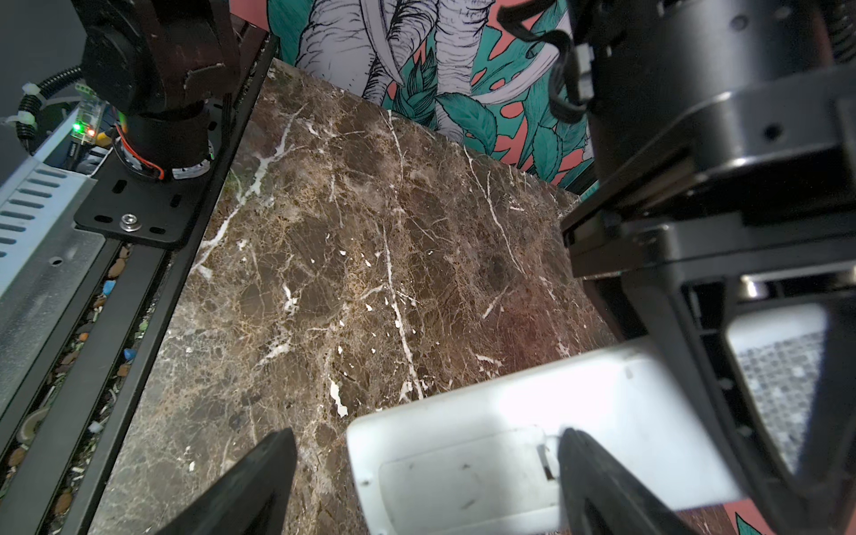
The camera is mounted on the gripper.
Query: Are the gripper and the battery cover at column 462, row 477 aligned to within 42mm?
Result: Yes.
